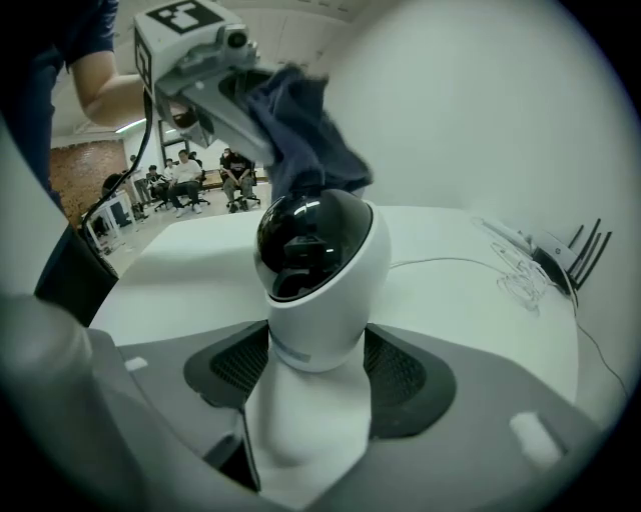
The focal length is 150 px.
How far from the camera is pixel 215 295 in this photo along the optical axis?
15.1 cm

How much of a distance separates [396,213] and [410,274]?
0.258 metres

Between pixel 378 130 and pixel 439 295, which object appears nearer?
pixel 439 295

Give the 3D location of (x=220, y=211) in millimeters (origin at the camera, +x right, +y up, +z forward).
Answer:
(-1793, 710, 2430)

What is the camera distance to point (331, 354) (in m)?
0.074

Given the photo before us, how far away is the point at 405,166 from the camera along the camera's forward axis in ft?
2.921

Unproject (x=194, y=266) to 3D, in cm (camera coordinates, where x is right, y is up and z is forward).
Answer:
(-18.5, -2.4, 18.7)

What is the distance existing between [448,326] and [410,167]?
1.085m

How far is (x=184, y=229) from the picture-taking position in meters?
0.279

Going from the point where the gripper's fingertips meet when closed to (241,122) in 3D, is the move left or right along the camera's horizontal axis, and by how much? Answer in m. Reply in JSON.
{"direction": "left", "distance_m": 0.044}

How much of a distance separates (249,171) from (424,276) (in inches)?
110.96

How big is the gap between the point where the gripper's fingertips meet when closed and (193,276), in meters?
0.178

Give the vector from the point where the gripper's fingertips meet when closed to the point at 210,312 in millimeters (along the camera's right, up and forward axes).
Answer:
(-106, -12, 25)

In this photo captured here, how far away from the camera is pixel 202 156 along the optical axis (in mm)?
3114

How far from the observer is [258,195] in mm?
2905

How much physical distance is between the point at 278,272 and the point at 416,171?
112.8 centimetres

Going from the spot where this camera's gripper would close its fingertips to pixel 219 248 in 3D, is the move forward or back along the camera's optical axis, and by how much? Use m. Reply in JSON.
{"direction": "forward", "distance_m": 0.120}

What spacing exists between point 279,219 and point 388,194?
4.141 feet

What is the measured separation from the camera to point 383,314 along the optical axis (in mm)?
140

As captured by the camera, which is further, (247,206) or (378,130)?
(247,206)

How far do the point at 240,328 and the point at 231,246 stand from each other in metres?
0.197

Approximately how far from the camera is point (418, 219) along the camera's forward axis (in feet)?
1.204

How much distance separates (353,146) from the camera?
54.94 inches

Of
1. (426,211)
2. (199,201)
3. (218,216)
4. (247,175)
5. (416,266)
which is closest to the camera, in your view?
(416,266)

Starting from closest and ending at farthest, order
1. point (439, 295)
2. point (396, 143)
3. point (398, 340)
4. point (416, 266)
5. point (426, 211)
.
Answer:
point (398, 340) → point (439, 295) → point (416, 266) → point (426, 211) → point (396, 143)

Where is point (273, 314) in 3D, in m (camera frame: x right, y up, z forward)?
(-0.021, -0.031, 0.067)
